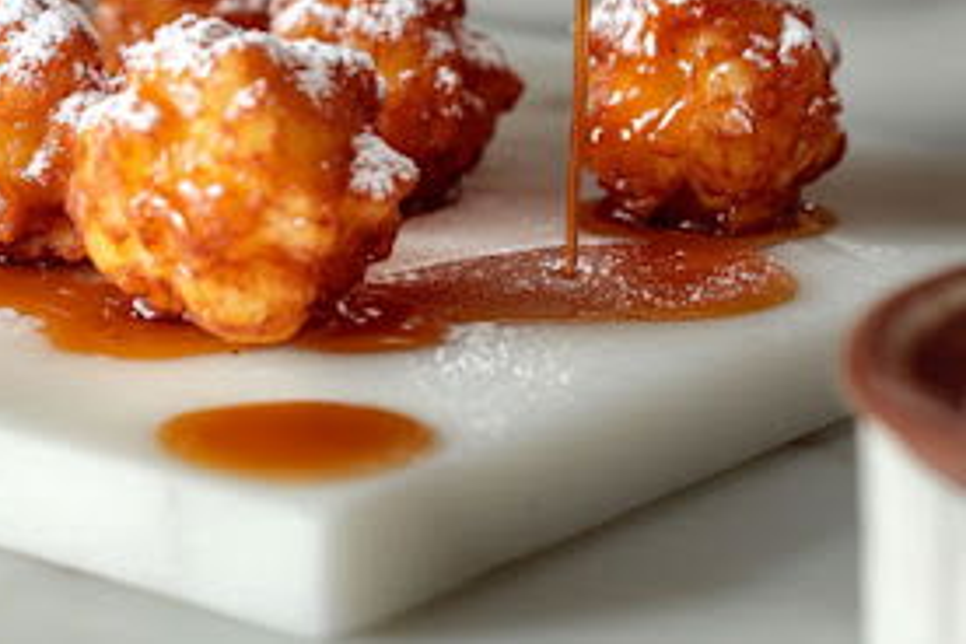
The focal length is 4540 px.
Could you tell me whether the fried dough ball at [236, 176] would fit into a gap 7 cm wide? yep
depth from camera for the fried dough ball at [236, 176]
(in cm) A rough figure will do. Reply in plain English. Looks like 58 cm.
